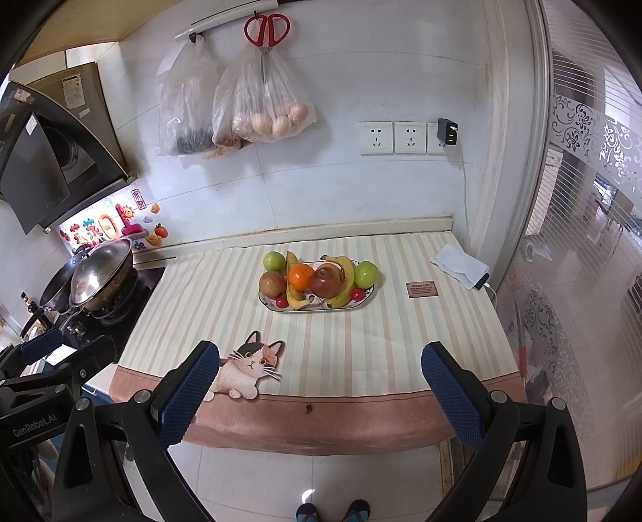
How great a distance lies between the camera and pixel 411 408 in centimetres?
37.1

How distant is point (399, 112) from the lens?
496mm

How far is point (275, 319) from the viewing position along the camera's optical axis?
22.31 inches

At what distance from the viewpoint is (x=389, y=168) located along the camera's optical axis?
61.0 cm

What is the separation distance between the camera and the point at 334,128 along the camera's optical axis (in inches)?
21.35

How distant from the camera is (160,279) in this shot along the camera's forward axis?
2.450ft

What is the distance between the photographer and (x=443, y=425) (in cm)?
33.7

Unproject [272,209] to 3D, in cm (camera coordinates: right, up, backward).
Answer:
(-14.0, 19.0, -71.6)

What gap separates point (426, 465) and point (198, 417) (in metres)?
1.027

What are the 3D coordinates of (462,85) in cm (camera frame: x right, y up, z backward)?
(36.2, 47.1, -41.1)

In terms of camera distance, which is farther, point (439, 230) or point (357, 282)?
point (439, 230)

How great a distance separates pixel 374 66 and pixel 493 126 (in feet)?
1.031

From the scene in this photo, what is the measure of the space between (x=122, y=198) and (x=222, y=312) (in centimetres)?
59.6

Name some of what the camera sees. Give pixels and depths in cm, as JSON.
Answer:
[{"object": "white cloth", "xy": [460, 266], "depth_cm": 57.5}, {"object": "small brown card", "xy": [421, 289], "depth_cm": 56.7}, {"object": "oval white plate", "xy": [369, 296], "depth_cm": 54.7}]

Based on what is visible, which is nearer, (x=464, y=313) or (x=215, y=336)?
(x=464, y=313)

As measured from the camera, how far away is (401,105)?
0.481 meters

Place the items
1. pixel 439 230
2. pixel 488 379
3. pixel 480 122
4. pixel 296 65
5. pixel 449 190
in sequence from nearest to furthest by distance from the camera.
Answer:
pixel 488 379
pixel 296 65
pixel 480 122
pixel 449 190
pixel 439 230

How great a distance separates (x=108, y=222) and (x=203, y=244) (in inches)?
18.79
